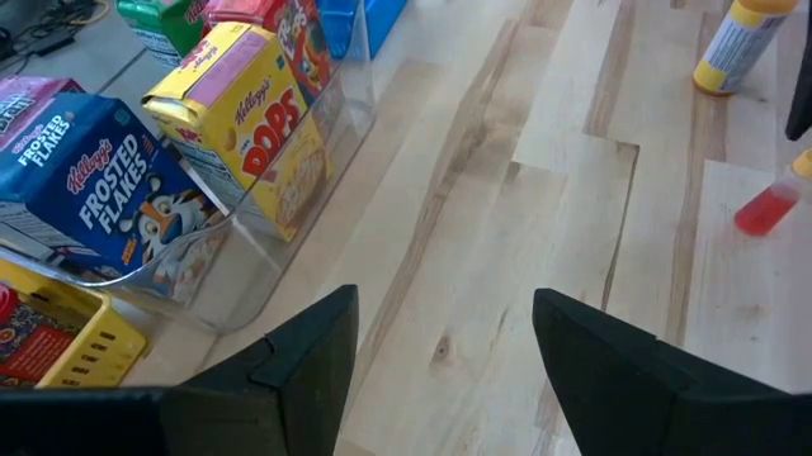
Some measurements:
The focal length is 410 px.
From the viewpoint of this photo, the yellow box located at x=226, y=108 is 21.1 cm away.
To grasp the yellow box located at x=226, y=108, the gripper must open about 7.8 cm.
The longest measurement of the yellow box located at x=226, y=108 is around 12.0 cm.
